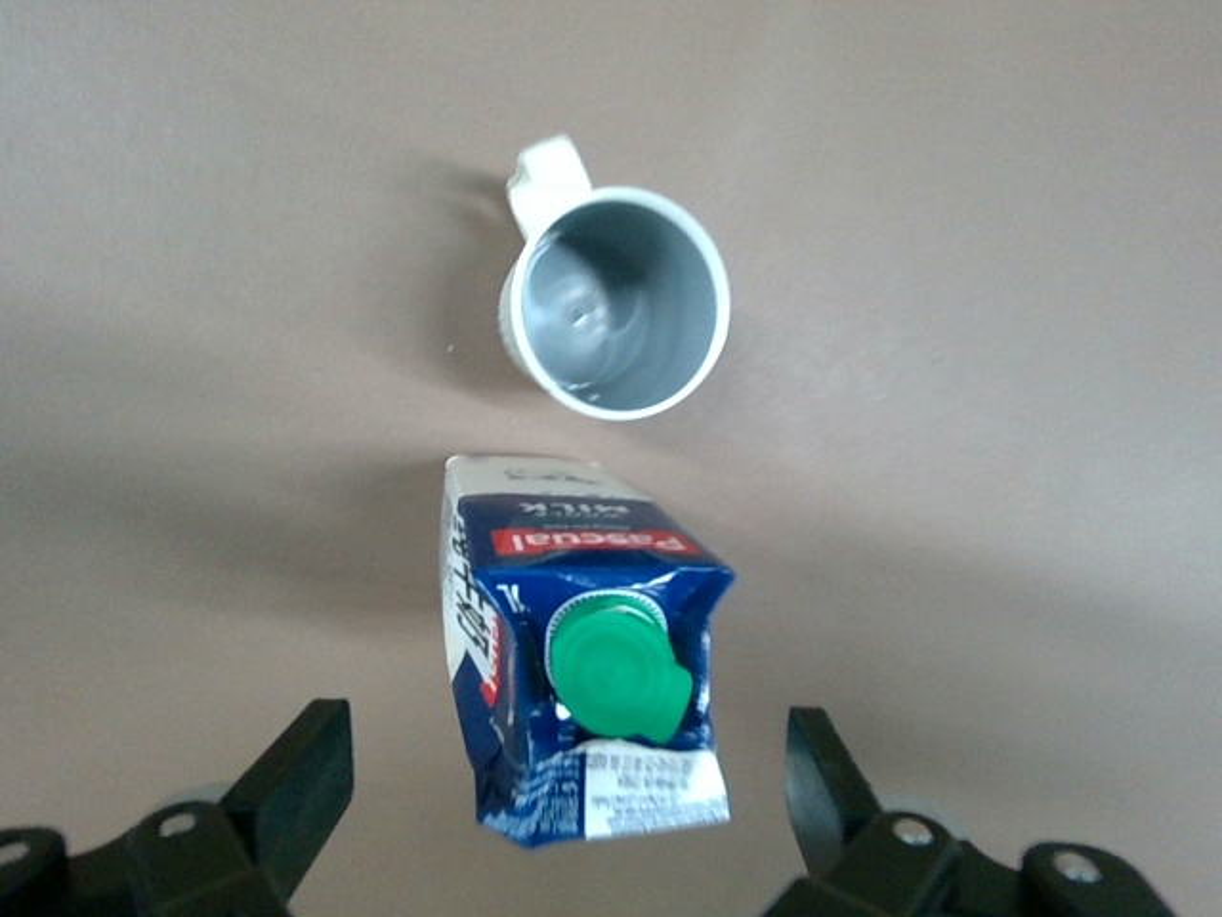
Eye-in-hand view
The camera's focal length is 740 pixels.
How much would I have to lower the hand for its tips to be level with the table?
Approximately 0.213 meters.
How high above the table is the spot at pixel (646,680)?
Approximately 0.205 meters.
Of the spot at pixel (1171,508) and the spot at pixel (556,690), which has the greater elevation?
The spot at pixel (556,690).
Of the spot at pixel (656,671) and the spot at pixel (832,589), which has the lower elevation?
The spot at pixel (832,589).
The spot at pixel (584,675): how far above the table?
Approximately 0.203 meters.
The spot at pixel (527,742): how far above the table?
Approximately 0.201 meters.
